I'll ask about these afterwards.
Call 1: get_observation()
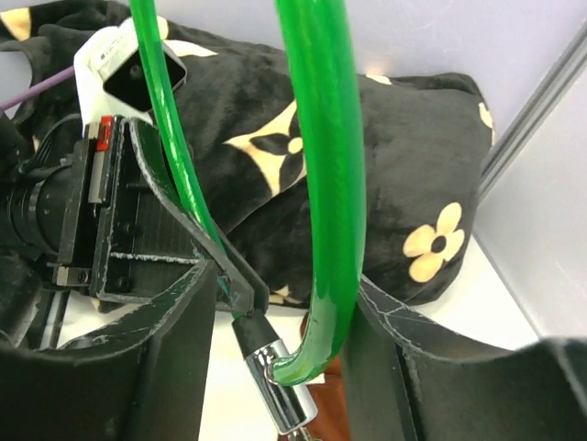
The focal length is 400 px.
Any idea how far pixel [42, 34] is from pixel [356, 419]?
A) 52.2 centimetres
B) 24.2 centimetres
A

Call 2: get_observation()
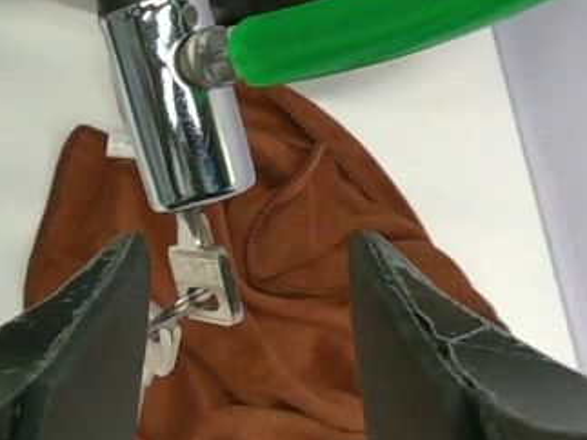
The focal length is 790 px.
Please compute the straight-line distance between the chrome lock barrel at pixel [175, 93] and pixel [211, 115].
0.8 centimetres

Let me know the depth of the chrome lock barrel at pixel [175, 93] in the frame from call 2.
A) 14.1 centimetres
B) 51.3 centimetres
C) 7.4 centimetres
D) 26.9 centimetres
A

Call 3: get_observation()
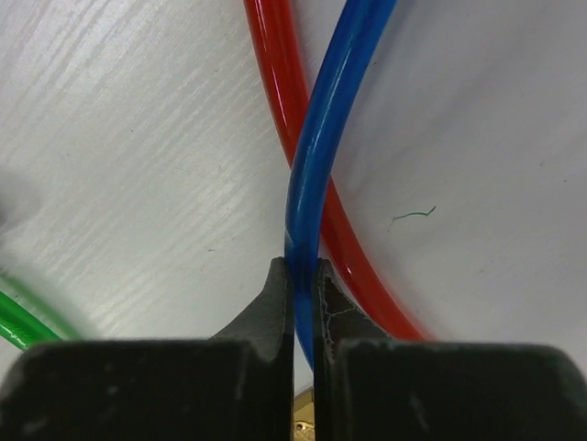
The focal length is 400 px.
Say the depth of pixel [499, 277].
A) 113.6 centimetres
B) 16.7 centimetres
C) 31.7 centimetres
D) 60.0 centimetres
B

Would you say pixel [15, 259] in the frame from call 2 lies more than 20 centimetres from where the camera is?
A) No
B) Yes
B

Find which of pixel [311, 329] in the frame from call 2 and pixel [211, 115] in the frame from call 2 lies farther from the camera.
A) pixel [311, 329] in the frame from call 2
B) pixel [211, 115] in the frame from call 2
A

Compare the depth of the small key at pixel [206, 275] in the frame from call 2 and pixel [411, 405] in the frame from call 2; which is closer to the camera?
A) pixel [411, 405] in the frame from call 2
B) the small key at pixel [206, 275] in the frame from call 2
A

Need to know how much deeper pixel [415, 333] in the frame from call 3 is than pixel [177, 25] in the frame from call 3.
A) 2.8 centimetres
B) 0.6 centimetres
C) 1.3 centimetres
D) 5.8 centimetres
D

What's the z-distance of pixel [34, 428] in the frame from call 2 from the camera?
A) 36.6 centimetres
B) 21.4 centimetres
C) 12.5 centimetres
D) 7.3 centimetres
D

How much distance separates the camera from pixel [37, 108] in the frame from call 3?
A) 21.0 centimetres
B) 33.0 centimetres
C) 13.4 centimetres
C

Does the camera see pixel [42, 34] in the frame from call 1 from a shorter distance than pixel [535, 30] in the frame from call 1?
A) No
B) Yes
B

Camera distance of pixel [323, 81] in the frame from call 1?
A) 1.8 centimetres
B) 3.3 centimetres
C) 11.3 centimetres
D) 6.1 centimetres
D

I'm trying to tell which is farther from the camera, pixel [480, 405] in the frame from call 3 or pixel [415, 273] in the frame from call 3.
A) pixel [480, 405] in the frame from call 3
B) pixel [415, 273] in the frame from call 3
B

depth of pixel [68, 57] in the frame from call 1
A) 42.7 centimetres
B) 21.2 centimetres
A

